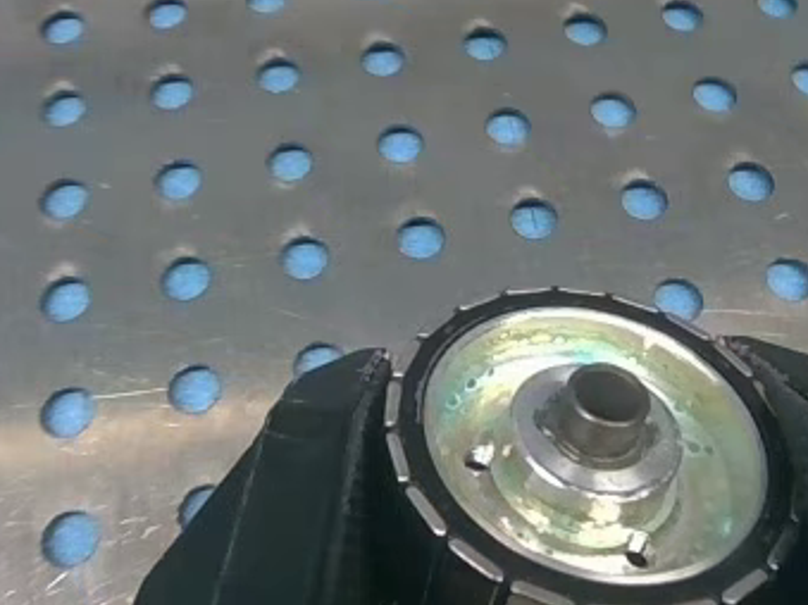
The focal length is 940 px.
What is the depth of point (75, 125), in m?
0.145
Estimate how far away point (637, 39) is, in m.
0.158
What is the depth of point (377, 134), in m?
0.147
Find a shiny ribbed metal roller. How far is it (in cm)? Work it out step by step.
Location: (585, 503)
Endpoints: (381, 502), (793, 525)
Size in the image = √((793 − 381)² + (525 − 502)²) = 413 px
Actual size ≈ 3.5 cm
Depth = focal length × actual size ÷ size in the image = 940 × 3.5 ÷ 413 = 8.0 cm
